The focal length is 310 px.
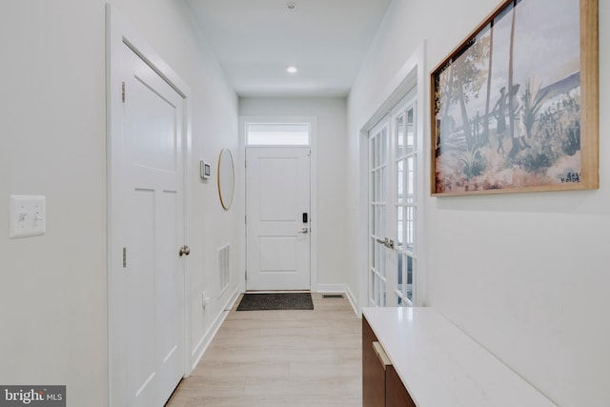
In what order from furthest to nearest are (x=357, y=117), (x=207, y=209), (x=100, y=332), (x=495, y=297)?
(x=357, y=117)
(x=207, y=209)
(x=100, y=332)
(x=495, y=297)

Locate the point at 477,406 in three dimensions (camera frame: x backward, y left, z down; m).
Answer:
(-0.77, -0.43, 0.50)

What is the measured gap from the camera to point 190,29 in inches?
90.0

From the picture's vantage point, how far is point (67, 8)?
104 centimetres

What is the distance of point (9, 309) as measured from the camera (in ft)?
2.76

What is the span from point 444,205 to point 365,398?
0.90 metres

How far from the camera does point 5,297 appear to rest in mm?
831

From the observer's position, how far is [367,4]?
2203 millimetres

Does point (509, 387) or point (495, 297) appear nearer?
point (509, 387)

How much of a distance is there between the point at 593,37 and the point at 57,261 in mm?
1549

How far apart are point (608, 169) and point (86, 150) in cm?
152

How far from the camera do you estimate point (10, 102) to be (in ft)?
2.76

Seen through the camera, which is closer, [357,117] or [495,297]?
[495,297]

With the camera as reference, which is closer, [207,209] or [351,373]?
[351,373]

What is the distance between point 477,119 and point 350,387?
5.91 feet

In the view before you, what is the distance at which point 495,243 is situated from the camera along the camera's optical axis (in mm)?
1037

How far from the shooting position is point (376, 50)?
2.62m

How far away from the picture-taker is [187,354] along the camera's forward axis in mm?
2172

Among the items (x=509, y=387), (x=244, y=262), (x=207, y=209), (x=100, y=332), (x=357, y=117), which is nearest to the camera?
(x=509, y=387)

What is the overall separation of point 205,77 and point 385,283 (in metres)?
2.28

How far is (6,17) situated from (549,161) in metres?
1.45

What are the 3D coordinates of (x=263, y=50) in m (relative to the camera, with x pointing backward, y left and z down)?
(-2.85, 0.38, -1.39)

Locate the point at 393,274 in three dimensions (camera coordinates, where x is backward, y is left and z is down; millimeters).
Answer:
(-2326, -652, 522)
